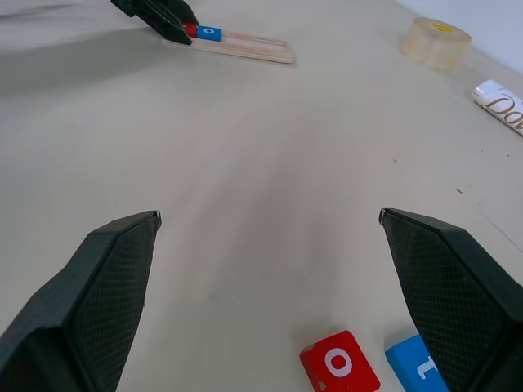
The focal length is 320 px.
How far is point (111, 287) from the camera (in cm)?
6.8
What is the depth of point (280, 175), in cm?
25.5
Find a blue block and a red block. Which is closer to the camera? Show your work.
Blue block: at (206, 33), depth ≈ 38.0 cm
Red block: at (335, 363), depth ≈ 15.5 cm
Depths: 15.5 < 38.0
Closer to the camera: red block
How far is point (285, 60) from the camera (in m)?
0.393
